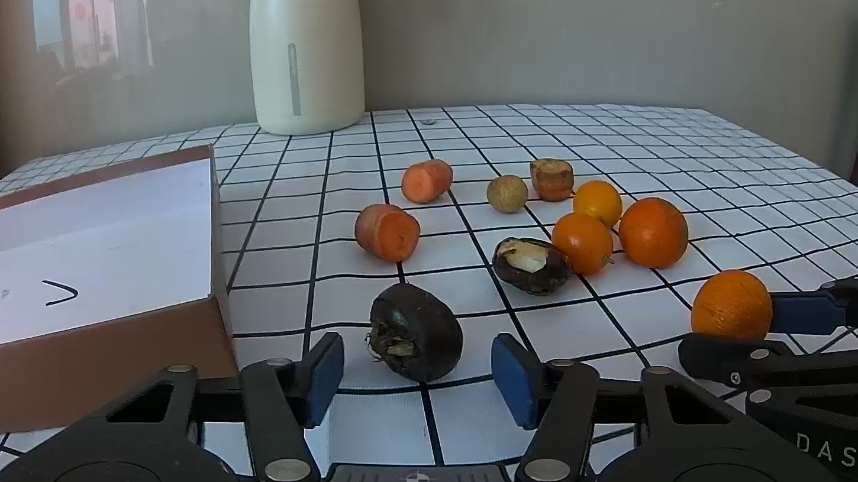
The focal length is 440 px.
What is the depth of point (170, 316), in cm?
13.2
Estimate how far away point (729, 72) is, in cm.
61.9
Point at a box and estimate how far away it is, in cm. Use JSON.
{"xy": [81, 243], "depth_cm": 25.6}
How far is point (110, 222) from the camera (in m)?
0.283
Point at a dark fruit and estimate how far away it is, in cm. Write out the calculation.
Pixel: (415, 330)
Opposite edges: (370, 310), (460, 358)
Size in the image = √((460 - 370)² + (358 - 310)²) = 102 px
Real size ≈ 3.7 cm
Depth = focal length · real size / size in the image = 440 · 3.7 / 102 = 16.0 cm
